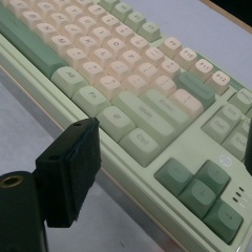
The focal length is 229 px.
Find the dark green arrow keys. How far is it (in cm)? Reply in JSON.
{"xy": [201, 189], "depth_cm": 13.5}
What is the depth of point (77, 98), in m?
0.156
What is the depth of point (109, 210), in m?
0.140
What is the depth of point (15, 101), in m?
0.167
